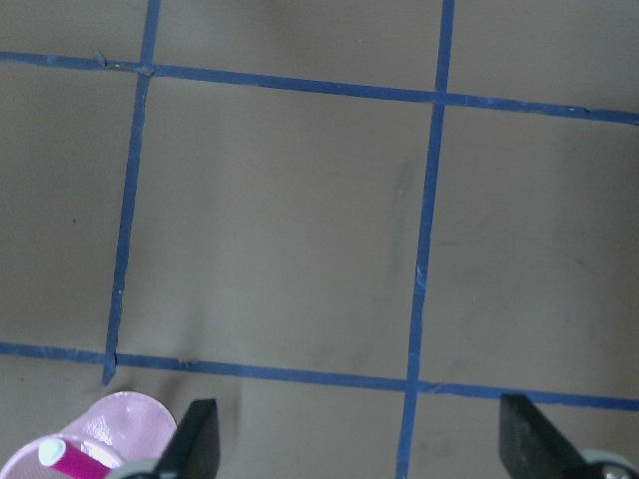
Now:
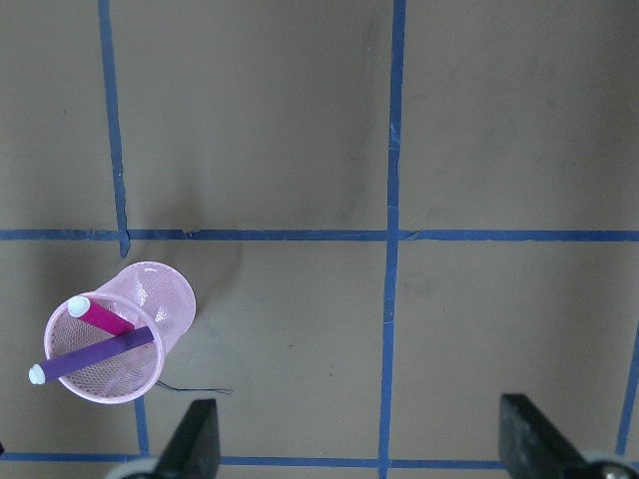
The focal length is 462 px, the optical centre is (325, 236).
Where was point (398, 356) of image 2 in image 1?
out of view
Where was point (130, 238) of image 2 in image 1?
[117, 363]
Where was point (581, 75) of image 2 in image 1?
[609, 237]
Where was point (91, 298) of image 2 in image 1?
[68, 441]
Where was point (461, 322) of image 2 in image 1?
out of view
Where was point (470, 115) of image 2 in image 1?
[499, 266]
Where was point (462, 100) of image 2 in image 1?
[491, 250]
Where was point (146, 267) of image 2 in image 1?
[128, 400]
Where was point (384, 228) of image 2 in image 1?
[403, 377]
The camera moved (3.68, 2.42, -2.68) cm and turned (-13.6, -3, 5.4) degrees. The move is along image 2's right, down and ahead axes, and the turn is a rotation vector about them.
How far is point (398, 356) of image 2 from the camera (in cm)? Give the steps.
Same point in image 1: out of view, so can't triangulate
Depth by eye: about 44.3 cm
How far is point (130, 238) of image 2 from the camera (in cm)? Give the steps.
Same point in image 1: (117, 363)
Lens distortion: small
Corrected for the turn = (117, 363) rotated by (13.6, 3, -5.4) degrees = (160, 266)
Shift in x = 160 - 130 = 30 px
Pixels from centre = 160 - 325 = -165 px
Depth = (focal length * move right - pixels from centre * move ahead) / shift = (462 * 3.68 - (-165) * (-2.68)) / 30 = (1700.16 - 442.2) / 30 = 1257.96 / 30 = 41.9 cm
